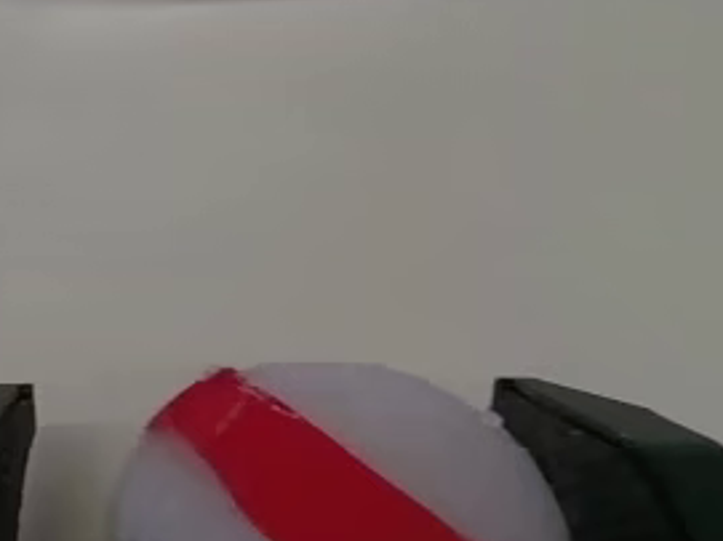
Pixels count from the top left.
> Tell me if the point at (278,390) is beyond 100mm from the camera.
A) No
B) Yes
A)
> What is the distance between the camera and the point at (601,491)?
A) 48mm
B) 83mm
B)
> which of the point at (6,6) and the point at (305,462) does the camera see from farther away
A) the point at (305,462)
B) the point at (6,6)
B)
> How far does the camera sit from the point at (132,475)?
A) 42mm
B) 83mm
B)
